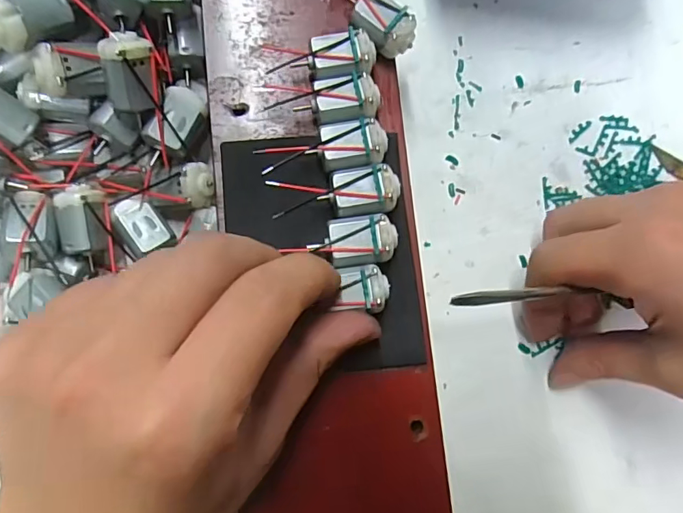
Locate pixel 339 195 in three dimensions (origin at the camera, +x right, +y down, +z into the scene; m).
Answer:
(-0.001, -0.024, 0.198)

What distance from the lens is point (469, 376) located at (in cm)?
23.5

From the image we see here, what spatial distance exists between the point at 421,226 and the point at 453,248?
0.019 metres

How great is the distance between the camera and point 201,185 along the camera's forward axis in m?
0.211

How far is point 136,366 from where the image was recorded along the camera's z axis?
0.127m

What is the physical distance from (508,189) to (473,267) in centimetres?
4.3

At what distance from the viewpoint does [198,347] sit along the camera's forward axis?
0.132 m

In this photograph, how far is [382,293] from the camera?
194 millimetres

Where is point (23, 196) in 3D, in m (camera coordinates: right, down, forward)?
(-0.128, -0.024, 0.202)

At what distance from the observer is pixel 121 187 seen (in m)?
0.219

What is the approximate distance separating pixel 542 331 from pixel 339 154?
0.121 meters

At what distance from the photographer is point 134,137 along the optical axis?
20.8 cm

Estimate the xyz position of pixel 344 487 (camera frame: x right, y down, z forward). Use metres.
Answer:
(0.001, 0.091, 0.198)

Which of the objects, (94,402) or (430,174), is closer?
(94,402)

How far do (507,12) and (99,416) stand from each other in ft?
0.858

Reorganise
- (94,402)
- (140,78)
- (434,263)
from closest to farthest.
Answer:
(94,402)
(140,78)
(434,263)

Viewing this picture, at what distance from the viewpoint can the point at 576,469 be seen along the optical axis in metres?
0.232

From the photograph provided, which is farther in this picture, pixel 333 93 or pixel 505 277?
pixel 505 277

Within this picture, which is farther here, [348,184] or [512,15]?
[512,15]

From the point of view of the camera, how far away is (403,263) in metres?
0.212

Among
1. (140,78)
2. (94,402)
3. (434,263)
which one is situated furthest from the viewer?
(434,263)

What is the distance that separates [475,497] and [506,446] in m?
0.026
